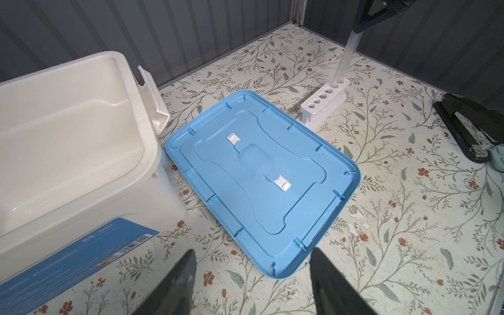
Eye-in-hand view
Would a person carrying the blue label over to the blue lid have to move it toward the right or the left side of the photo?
right

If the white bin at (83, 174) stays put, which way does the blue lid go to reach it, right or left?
left

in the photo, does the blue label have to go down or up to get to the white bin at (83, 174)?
up

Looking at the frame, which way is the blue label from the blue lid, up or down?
down

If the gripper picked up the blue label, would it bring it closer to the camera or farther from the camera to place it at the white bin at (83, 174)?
farther

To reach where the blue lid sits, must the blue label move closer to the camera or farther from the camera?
farther

